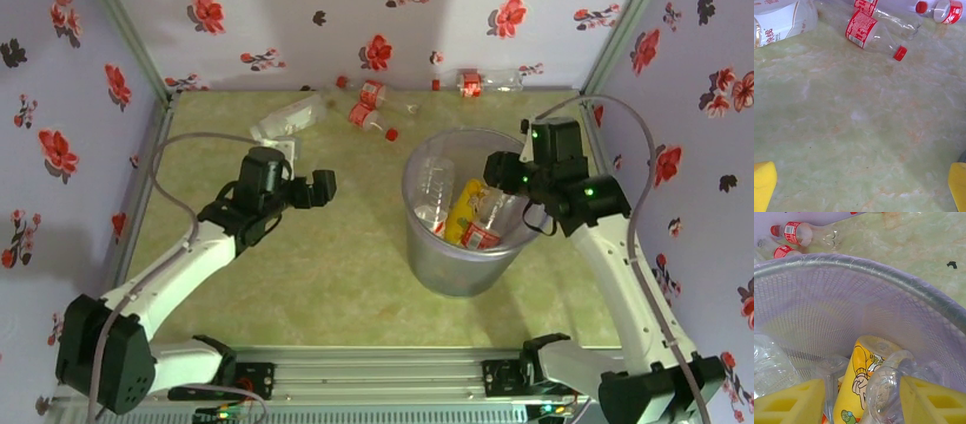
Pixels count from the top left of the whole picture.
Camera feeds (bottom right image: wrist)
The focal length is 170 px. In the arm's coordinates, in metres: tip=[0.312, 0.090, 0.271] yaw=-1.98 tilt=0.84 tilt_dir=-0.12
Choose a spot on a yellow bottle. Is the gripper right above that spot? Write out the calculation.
Yellow bottle: pixel (858, 380)
Spot straight below the gripper: (905, 383)
Error right in the picture ≈ -0.040 m
Error up in the picture ≈ 0.005 m
Picture right, in the arm's axes = (cos(yaw), sin(yaw)) = (cos(-1.98), sin(-1.98)) = (-0.398, -0.917)
Picture up, in the arm's axes = (-sin(yaw), cos(yaw)) = (0.917, -0.398)
Move = error right · picture right + error up · picture up = -0.040 · (-0.398, -0.917) + 0.005 · (0.917, -0.398) = (0.021, 0.035) m
Goal = tip + move = (0.312, 0.090) + (0.021, 0.035) = (0.333, 0.125) m
Distance to move = √(0.021² + 0.035²) = 0.041 m
Lined up (within 0.02 m)? 0.041 ≥ 0.02, so no
